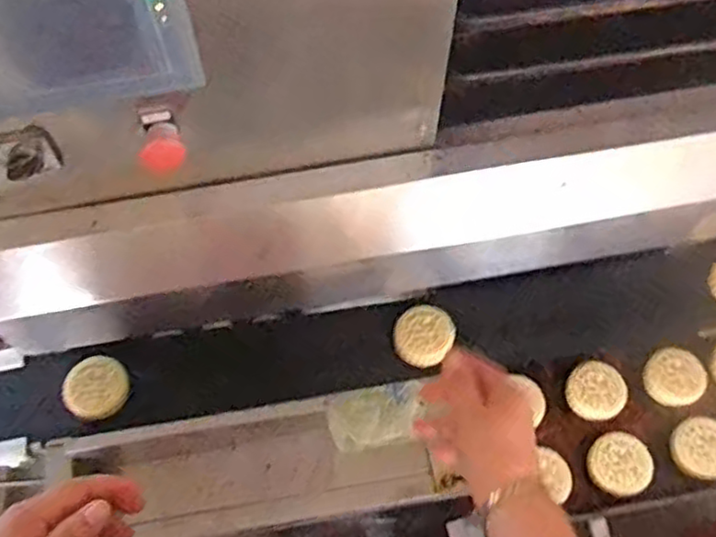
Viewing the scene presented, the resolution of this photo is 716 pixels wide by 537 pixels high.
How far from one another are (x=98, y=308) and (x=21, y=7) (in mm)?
339

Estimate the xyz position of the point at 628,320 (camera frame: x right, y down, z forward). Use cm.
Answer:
(34.6, 6.7, 91.5)

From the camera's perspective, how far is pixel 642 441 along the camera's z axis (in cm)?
88.3

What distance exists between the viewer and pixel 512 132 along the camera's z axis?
745 mm

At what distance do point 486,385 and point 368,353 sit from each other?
0.326m

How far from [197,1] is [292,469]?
0.575 m

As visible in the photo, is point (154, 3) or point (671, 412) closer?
point (154, 3)

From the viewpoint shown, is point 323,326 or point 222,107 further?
point 323,326

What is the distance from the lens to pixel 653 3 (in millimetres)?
696

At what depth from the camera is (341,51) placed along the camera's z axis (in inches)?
24.37

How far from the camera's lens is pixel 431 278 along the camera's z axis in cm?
84.8

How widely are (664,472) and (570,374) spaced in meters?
0.156

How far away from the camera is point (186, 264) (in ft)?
2.457

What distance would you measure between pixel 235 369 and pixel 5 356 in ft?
0.936

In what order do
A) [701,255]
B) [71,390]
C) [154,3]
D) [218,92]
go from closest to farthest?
[154,3], [218,92], [71,390], [701,255]

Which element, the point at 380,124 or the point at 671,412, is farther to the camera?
the point at 671,412

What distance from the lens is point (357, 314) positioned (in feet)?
2.883

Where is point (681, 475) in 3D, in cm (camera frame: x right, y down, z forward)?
(38.8, 24.9, 86.1)

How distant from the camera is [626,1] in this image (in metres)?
0.693

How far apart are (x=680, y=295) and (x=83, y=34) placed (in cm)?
76.0

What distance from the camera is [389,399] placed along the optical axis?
914mm

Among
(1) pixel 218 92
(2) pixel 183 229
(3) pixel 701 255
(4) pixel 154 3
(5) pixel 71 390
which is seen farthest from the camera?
(3) pixel 701 255

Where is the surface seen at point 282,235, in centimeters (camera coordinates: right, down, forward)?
(-8.1, -3.5, 75.5)
